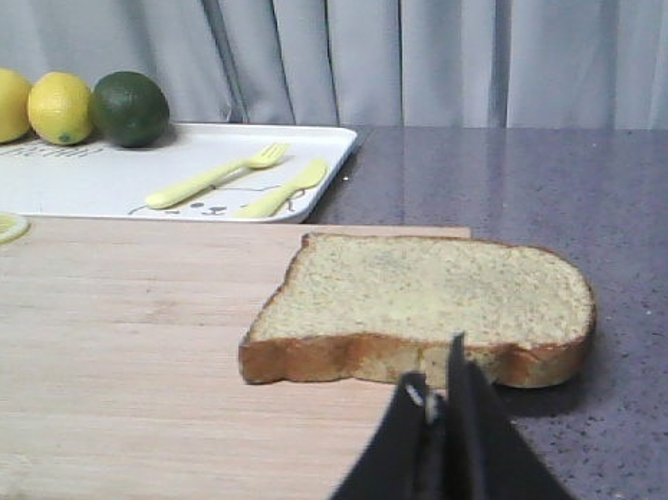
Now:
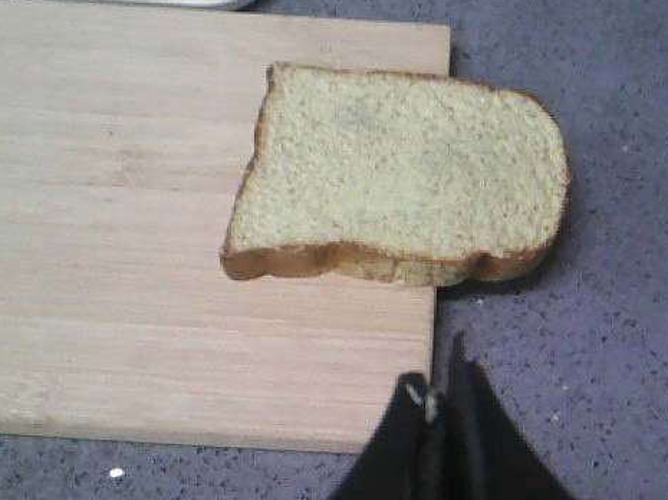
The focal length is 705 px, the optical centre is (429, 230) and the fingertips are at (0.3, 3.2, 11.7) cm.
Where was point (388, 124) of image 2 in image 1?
[413, 264]
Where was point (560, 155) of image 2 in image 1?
[582, 286]
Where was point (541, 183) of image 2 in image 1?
[565, 302]
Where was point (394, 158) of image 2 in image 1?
[418, 284]
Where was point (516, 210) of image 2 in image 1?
[542, 318]
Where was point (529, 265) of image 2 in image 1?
[561, 362]
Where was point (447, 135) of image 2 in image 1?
[469, 271]
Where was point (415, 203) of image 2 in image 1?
[439, 311]
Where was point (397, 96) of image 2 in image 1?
[421, 249]
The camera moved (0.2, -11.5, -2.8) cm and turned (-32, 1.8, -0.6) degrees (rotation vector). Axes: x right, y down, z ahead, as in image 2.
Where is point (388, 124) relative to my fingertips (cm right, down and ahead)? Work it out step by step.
In image 1: (413, 264)
Lens distortion: small
With the camera's turn undone = (413, 264) rotated by (32, -1.8, 0.6) degrees = (388, -165)
Shift in y = -165 - 124 = -289 px
Pixels from centre = -165 - 230 = -395 px
Depth = (focal length × move down - pixels from centre × move ahead) / shift = (705 × (-11.5) - (-395) × (-2.8)) / (-289) = (-8107.5 - 1106) / (-289) = -9213.5 / (-289) = 31.9 cm
Right of the camera = (x - centre x) × depth / focal length = (388 - 429) × 31.9 / 705 = -1.9 cm
Down from the camera = (y - centre y) × depth / focal length = (124 - 230) × 31.9 / 705 = -4.8 cm
From the fingertips = (right, down, depth) - fingertips = (-1.9, -4.8, 31.9) - (0.3, 3.2, 11.7) = (-2.2, -8.0, 20.2) cm
Between the fingers? no
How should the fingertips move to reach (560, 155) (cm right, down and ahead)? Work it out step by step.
In image 1: (582, 286)
Lens distortion: small
With the camera's turn undone = (582, 286) rotated by (32, -1.8, 0.6) degrees = (577, -133)
Shift in y = -133 - 155 = -288 px
Pixels from centre = -133 - 230 = -363 px
Depth = (focal length × move down - pixels from centre × move ahead) / shift = (705 × (-11.5) - (-363) × (-2.8)) / (-288) = (-8107.5 - 1016.4) / (-288) = -9123.9 / (-288) = 31.7 cm
Right of the camera = (x - centre x) × depth / focal length = (560 - 429) × 31.7 / 705 = 5.9 cm
Down from the camera = (y - centre y) × depth / focal length = (155 - 230) × 31.7 / 705 = -3.4 cm
From the fingertips = (right, down, depth) - fingertips = (5.9, -3.4, 31.7) - (0.3, 3.2, 11.7) = (5.6, -6.6, 20.0) cm
Between the fingers? no
